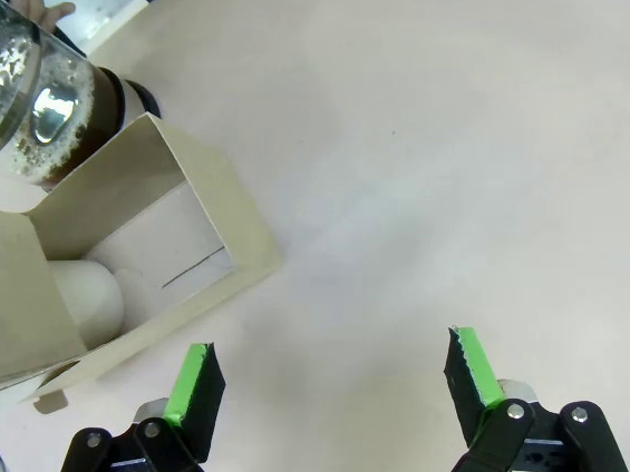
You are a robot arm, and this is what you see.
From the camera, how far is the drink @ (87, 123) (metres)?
The depth of the drink @ (87, 123) is 0.184 m.
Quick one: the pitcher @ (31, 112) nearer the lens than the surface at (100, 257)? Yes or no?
yes
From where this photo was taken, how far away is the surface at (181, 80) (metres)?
The surface at (181, 80) lies at roughly 0.272 m from the camera.
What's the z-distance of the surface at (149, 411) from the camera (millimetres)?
The camera sees the surface at (149, 411) at a depth of 98 mm.
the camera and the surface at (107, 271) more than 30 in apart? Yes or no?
no
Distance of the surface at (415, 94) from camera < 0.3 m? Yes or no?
yes
